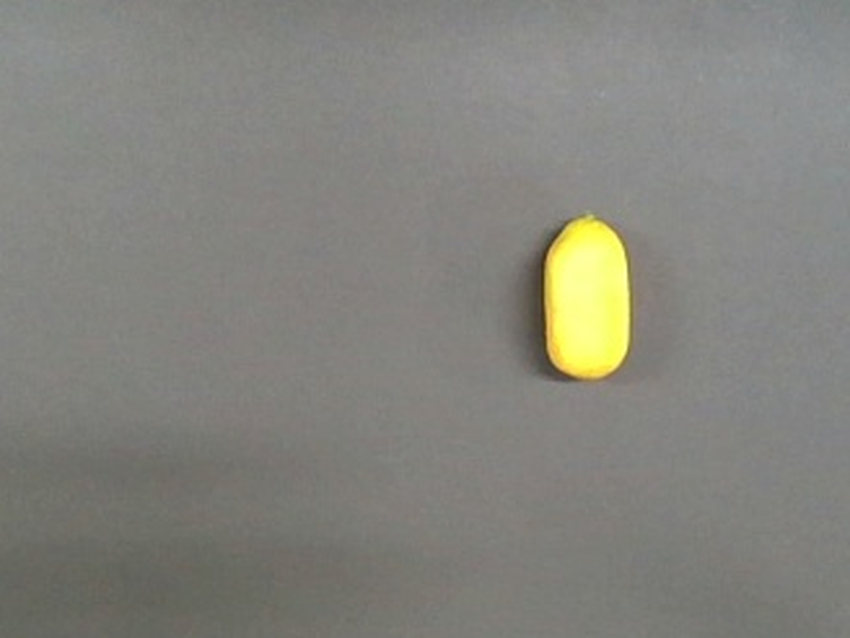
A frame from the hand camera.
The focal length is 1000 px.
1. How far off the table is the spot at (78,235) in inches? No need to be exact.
0 in
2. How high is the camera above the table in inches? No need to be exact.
22 in
